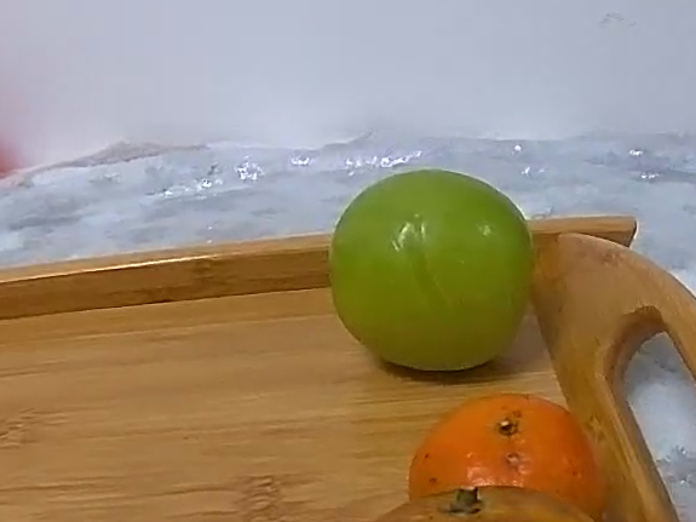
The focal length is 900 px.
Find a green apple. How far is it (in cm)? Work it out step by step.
Position in the image: (433, 270)
Opposite edges: (328, 270), (533, 270)
Apparent size = 533 - 328 = 205 px
Real size ≈ 5.8 cm
Depth = focal length · real size / apparent size = 900 · 5.8 / 205 = 25.5 cm
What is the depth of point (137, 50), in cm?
59.9
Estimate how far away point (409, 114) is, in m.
0.642
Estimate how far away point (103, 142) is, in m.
0.631
